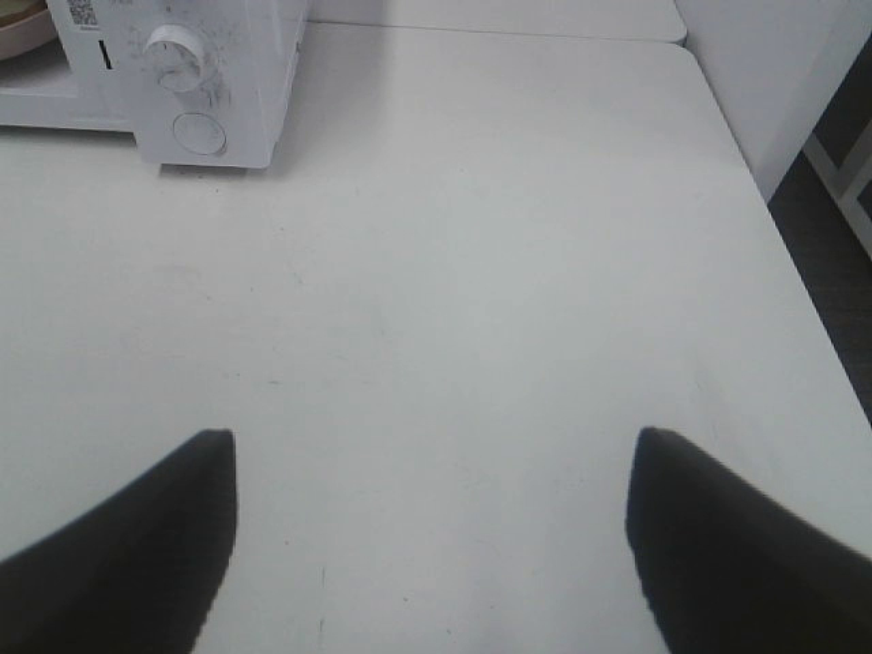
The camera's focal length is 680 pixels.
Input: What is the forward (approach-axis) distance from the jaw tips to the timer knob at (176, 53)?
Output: 35 centimeters forward.
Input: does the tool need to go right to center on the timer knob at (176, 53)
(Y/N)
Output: N
